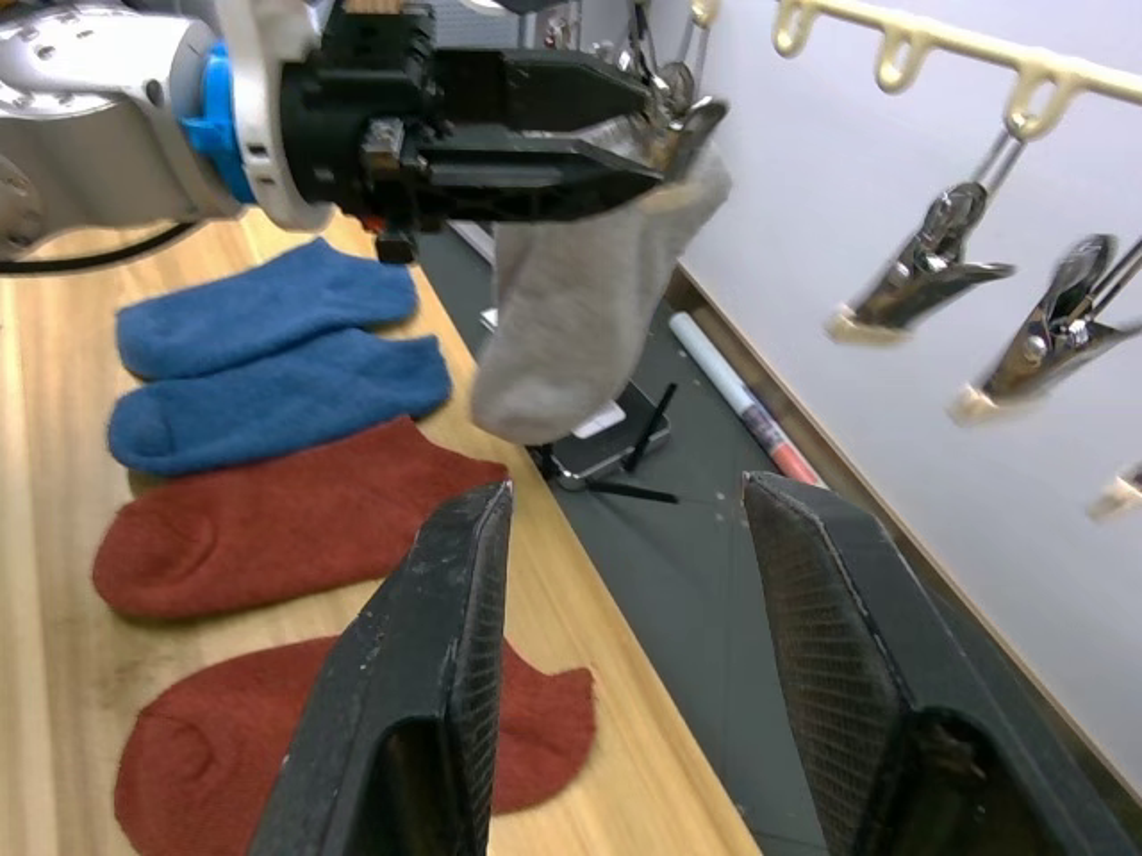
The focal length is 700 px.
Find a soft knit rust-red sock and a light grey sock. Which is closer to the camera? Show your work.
Soft knit rust-red sock: pixel (318, 518), depth: about 34.6 cm
Light grey sock: pixel (580, 284), depth: about 30.1 cm
Comparison: 30.1 < 34.6
Closer to the camera: light grey sock
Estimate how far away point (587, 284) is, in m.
0.301
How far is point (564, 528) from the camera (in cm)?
37.2
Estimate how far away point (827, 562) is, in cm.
7.3
